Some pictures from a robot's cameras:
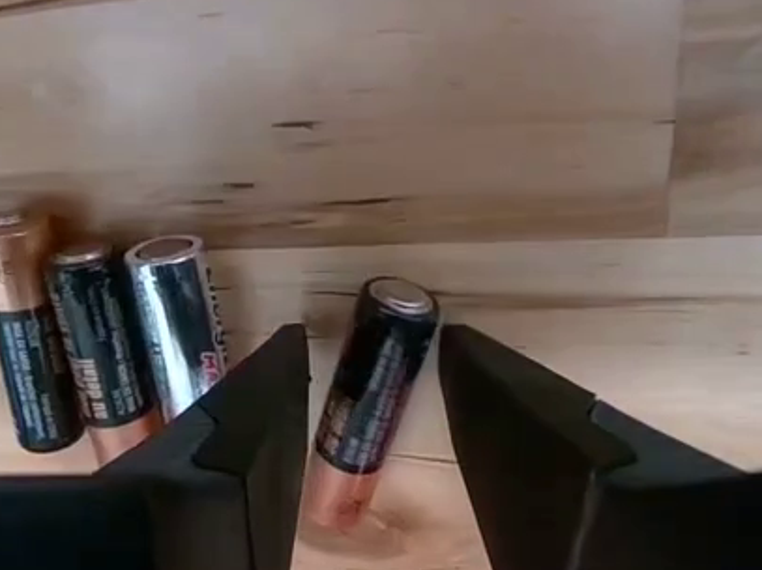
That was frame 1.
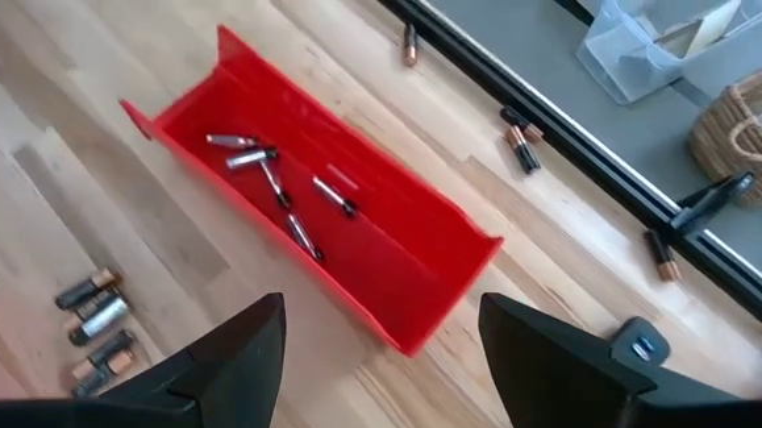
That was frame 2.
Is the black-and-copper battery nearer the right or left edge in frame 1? Left.
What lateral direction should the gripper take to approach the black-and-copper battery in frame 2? Left.
